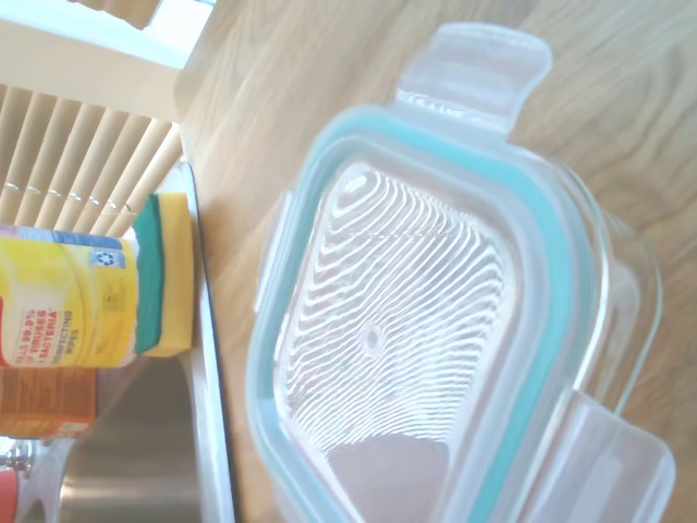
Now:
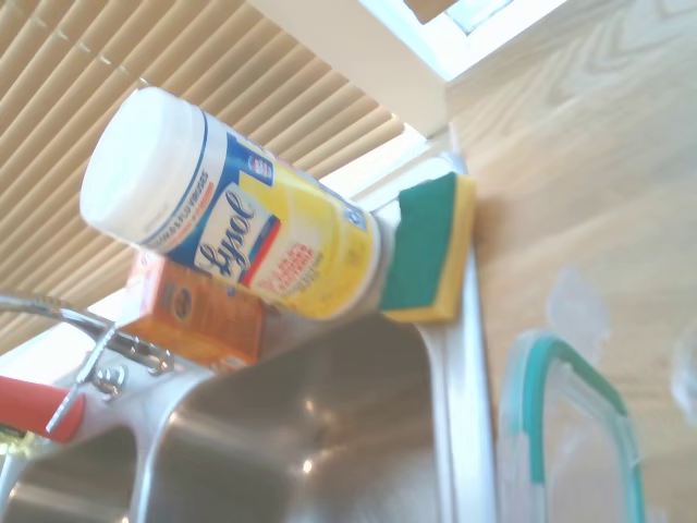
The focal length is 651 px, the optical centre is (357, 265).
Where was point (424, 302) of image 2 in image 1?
[153, 341]
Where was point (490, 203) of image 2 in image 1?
[211, 209]
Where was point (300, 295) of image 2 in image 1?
[68, 356]
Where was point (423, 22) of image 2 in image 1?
[140, 27]
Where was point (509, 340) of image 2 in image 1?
[235, 357]
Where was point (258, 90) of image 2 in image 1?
[27, 144]
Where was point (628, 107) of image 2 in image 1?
[278, 76]
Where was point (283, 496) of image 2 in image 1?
out of view
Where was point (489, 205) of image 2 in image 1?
[211, 211]
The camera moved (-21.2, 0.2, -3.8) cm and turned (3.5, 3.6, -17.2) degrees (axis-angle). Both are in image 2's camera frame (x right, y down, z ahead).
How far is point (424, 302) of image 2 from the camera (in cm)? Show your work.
In image 1: (153, 341)
Lens distortion: small
Without the rotation = (153, 341) rotated by (-3.5, -3.6, 17.2) degrees = (86, 311)
Shift in x = 86 - 424 = -338 px
Pixels from centre = 86 - 357 = -271 px
Depth = (focal length * move right - pixels from centre * move ahead) / shift = (651 * (-21.2) - (-271) * (-3.8)) / (-338) = (-13801.2 - 1029.8) / (-338) = -14831 / (-338) = 43.9 cm
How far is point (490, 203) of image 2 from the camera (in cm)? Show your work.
In image 1: (211, 209)
Lens distortion: small
Without the rotation = (211, 209) rotated by (-3.5, -3.6, 17.2) degrees = (186, 201)
Shift in x = 186 - 490 = -304 px
Pixels from centre = 186 - 357 = -171 px
Depth = (focal length * move right - pixels from centre * move ahead) / shift = (651 * (-21.2) - (-171) * (-3.8)) / (-304) = (-13801.2 - 649.8) / (-304) = -14451 / (-304) = 47.5 cm
